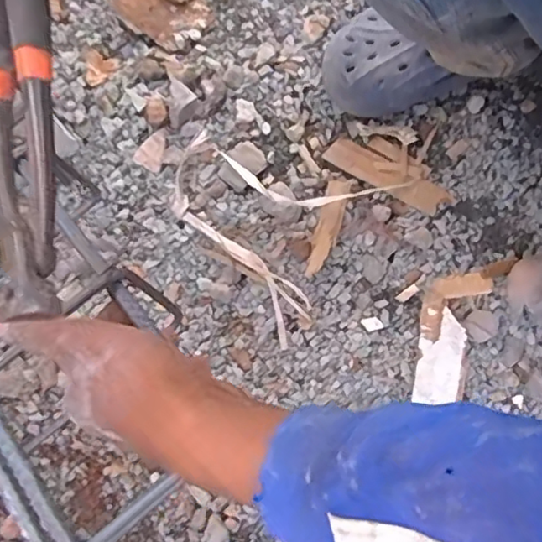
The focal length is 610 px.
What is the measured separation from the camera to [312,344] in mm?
568

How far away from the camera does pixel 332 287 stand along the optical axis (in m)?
0.583

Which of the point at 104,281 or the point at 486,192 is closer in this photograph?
the point at 104,281

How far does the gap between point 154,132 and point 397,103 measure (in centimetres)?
24.7

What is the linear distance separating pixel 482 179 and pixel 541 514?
457 millimetres

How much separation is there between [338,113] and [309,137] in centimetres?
3.9

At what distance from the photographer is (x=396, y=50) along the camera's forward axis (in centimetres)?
57.8

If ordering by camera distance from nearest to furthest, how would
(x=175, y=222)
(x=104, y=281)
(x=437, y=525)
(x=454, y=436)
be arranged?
(x=437, y=525)
(x=454, y=436)
(x=104, y=281)
(x=175, y=222)

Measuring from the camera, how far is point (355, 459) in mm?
216

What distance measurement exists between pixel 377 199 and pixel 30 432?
38.7cm

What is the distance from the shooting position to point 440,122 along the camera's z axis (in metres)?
0.599

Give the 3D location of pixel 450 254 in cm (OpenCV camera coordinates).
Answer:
(17.0, -1.5, 56.1)

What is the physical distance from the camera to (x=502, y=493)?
0.610ft

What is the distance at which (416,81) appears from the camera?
1.872ft

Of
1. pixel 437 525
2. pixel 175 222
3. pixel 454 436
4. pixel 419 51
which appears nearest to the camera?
pixel 437 525

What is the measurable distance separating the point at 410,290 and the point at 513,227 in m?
0.117

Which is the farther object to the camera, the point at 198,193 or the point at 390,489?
the point at 198,193

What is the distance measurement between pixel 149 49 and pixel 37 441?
41.0 centimetres

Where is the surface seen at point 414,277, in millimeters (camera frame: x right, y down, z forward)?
(135, 6, 563)

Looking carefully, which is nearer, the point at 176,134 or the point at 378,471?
the point at 378,471

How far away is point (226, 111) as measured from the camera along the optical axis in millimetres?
638

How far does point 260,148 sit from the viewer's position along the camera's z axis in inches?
24.86

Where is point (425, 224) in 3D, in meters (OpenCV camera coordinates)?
(0.149, -0.044, 0.573)
